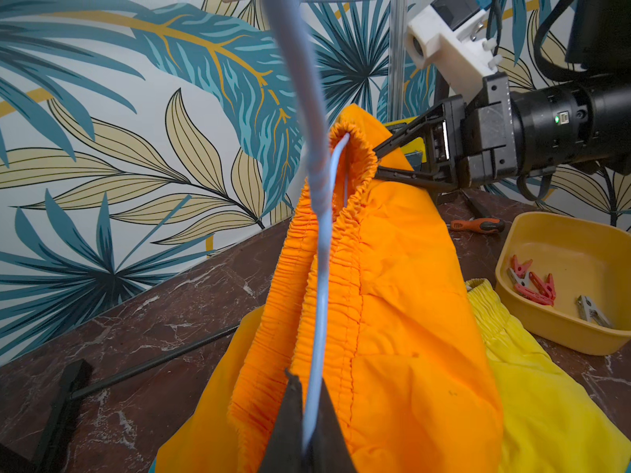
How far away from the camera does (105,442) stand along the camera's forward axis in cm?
35.1

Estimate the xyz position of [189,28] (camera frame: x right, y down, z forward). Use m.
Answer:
(-0.238, -0.366, 0.485)

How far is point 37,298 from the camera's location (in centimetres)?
48.4

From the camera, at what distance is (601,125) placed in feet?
0.62

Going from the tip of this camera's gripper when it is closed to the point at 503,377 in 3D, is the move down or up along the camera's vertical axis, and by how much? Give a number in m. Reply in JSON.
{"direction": "down", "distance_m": 0.068}

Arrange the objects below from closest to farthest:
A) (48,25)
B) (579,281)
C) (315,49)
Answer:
1. (48,25)
2. (579,281)
3. (315,49)

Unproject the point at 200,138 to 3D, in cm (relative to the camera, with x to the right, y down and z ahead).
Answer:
(-25.0, -19.9, 56.4)

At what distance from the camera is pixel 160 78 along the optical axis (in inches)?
19.10

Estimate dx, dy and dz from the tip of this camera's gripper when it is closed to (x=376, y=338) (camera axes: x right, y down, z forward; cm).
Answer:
(4.0, 0.7, 6.5)

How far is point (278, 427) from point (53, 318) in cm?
68.8

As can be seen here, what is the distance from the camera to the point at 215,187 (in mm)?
624

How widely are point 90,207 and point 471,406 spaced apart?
2.065 feet

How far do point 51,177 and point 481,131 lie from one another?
24.54 inches

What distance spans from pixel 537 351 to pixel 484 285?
0.246 ft

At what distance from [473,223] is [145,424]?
0.69m

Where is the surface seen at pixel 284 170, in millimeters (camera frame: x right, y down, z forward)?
(-88, -170, 727)

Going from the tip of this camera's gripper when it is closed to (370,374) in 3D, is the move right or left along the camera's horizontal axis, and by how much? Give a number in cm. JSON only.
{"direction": "right", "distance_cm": 3.4}

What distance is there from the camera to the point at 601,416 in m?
0.22

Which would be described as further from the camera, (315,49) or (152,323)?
(315,49)

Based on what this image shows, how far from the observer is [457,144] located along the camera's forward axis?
0.22m

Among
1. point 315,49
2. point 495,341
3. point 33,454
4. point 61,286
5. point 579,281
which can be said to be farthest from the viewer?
point 315,49

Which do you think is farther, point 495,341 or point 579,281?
point 579,281

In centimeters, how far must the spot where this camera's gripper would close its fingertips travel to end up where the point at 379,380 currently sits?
6.6

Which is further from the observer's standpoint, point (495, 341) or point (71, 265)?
point (71, 265)

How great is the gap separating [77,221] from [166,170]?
182 millimetres

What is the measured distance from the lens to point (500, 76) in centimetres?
18.0

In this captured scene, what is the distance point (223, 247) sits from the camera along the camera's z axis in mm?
693
